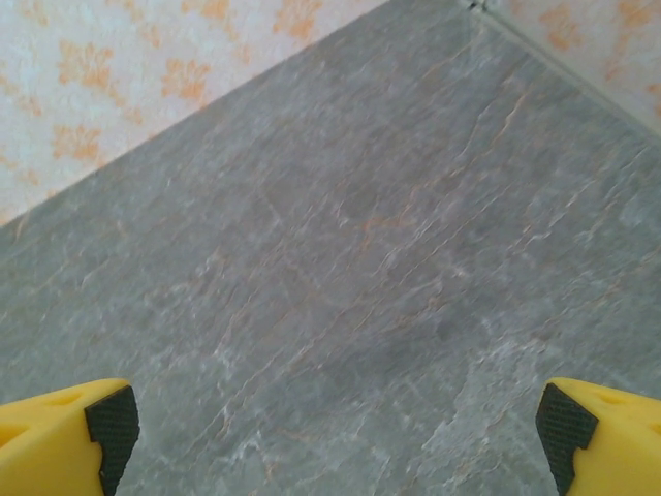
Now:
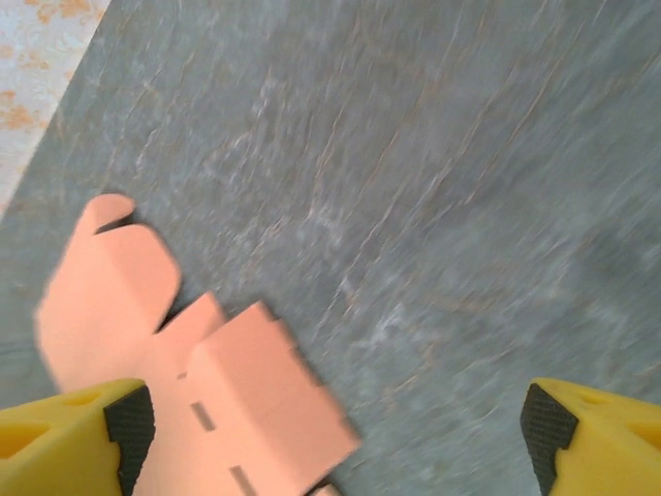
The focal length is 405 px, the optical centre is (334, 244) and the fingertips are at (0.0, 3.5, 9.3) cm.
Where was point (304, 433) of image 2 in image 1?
out of view
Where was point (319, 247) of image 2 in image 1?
[214, 378]
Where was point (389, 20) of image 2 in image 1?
[300, 246]
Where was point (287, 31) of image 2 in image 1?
[237, 229]
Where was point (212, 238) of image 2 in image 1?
[129, 354]
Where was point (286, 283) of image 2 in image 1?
[180, 402]
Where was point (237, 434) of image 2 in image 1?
out of view
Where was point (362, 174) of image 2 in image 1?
[258, 334]
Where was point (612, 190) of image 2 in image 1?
[394, 378]
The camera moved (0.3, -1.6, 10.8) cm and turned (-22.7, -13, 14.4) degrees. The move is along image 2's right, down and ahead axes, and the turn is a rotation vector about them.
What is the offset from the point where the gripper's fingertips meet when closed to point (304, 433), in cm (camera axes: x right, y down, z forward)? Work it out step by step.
In image 1: out of view, so can't triangulate
Estimated depth ≈ 20.4 cm
Right of the camera = (x - centre x) × depth / focal length = (304 - 334) × 20.4 / 405 = -1.5 cm
Down from the camera = (y - centre y) × depth / focal length = (433 - 244) × 20.4 / 405 = 9.5 cm
From the fingertips = (right, down, depth) - fingertips = (-1.5, 9.5, 20.4) - (0.0, 3.5, 9.3) = (-1.5, 6.0, 11.1) cm
Between the fingers? no
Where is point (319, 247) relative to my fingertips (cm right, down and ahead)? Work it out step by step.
In image 1: (214, 378)
Lens distortion: small, but the point shifts too little to triangulate reliably
Estimated depth ≈ 22.2 cm
Right of the camera = (x - centre x) × depth / focal length = (319 - 334) × 22.2 / 405 = -0.8 cm
Down from the camera = (y - centre y) × depth / focal length = (247 - 244) × 22.2 / 405 = 0.2 cm
From the fingertips = (right, down, depth) - fingertips = (-0.8, 0.2, 22.2) - (0.0, 3.5, 9.3) = (-0.8, -3.3, 12.9) cm
Between the fingers? no
